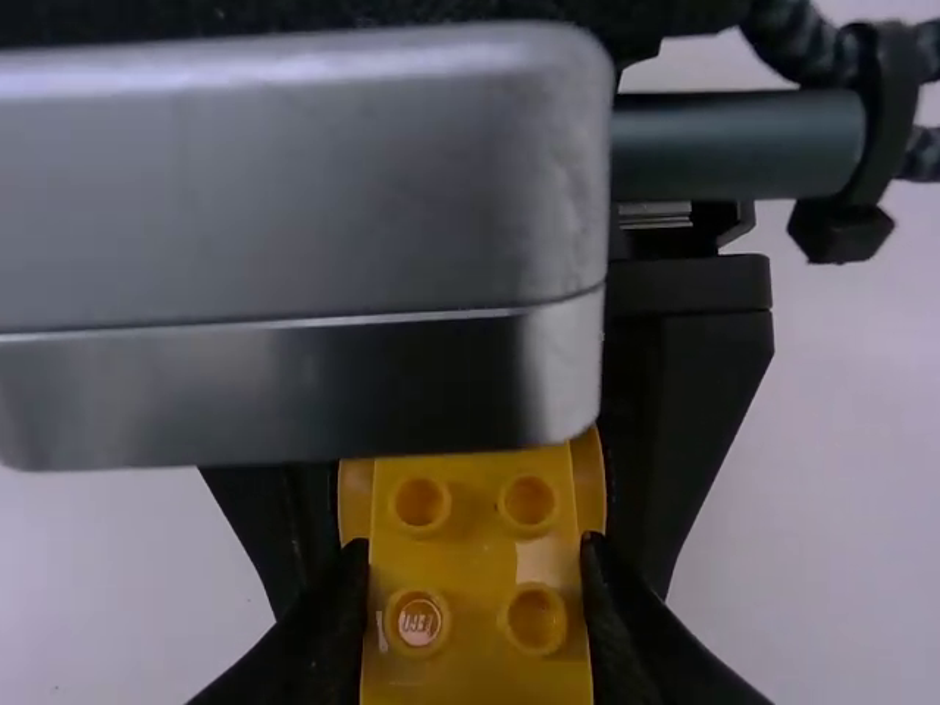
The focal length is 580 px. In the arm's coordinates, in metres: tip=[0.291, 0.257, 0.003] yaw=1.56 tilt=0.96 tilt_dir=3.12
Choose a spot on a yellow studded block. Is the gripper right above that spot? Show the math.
Yellow studded block: pixel (479, 572)
Going straight down, the gripper lands at: (475, 570)
Error right in the image ≈ 0.000 m
Error up in the image ≈ -0.002 m
Image right, in the arm's axes = (cos(yaw), sin(yaw)) = (cos(1.56), sin(1.56)) = (0.011, 1.000)
Image up, in the arm's axes = (-sin(yaw), cos(yaw)) = (-1.000, 0.011)
Move = error right · image right + error up · image up = 0.000 · (0.011, 1.000) + (-0.002) · (-1.000, 0.011) = (0.002, 0.000) m
New position = tip + move = (0.291, 0.257) + (0.002, 0.000) = (0.293, 0.257) m
Distance to move = √(0.002² + 0.000²) = 0.002 m
Lined up (within 0.02 m)? 0.002 < 0.02, so yes
